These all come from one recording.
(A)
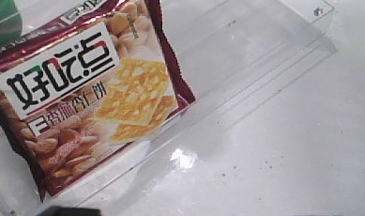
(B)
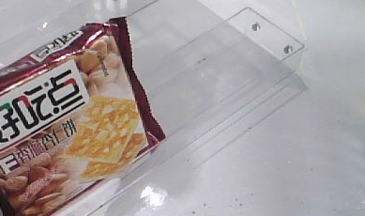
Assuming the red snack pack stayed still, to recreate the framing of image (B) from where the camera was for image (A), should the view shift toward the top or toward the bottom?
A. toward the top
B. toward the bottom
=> A. toward the top
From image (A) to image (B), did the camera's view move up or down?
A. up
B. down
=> A. up
